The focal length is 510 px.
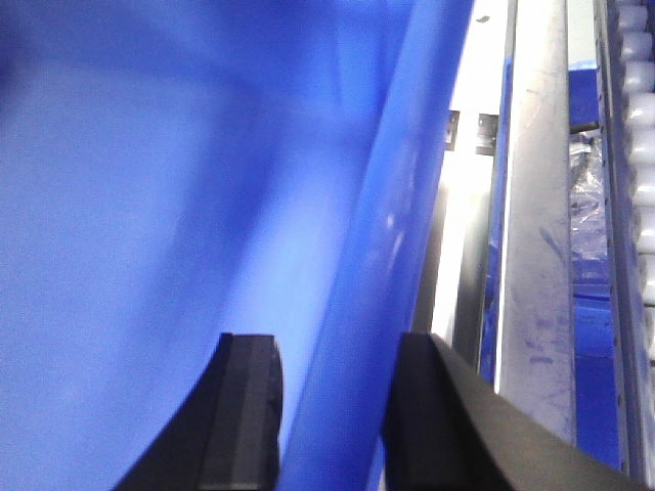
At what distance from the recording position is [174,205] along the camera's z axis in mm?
290

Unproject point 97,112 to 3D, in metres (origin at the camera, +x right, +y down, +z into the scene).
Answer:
(-0.143, -0.073, 0.319)

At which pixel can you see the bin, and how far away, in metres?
[155,205], 0.290 metres

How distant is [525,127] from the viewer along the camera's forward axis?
0.323m

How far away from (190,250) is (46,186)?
0.100 m

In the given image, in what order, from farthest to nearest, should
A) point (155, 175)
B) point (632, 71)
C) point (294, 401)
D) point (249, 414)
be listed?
point (632, 71), point (155, 175), point (294, 401), point (249, 414)

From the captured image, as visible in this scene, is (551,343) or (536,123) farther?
(536,123)

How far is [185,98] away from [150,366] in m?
0.162

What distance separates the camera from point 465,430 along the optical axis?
3.09 inches

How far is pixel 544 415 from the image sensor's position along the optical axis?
233mm

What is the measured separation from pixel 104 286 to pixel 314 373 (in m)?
0.208

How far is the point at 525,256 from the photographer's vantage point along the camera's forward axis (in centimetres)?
27.5

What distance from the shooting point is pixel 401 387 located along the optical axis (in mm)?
93

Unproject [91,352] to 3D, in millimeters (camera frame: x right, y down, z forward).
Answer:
(-119, 63, 258)

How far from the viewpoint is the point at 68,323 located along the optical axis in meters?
0.265

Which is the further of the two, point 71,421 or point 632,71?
point 632,71

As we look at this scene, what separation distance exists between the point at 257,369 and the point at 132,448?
180 millimetres

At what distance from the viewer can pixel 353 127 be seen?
303 mm
